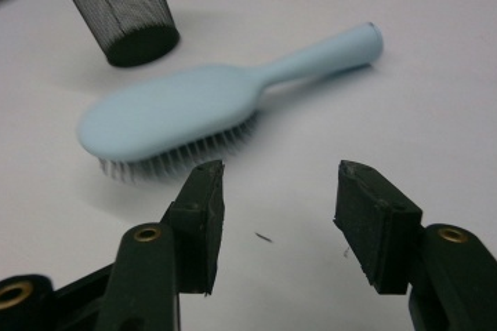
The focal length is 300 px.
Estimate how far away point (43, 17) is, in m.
0.43
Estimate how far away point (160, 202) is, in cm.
18.7
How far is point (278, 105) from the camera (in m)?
0.23
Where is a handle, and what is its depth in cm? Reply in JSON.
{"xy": [347, 51], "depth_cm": 22.2}
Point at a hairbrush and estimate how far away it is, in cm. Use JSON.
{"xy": [155, 127], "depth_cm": 17.0}
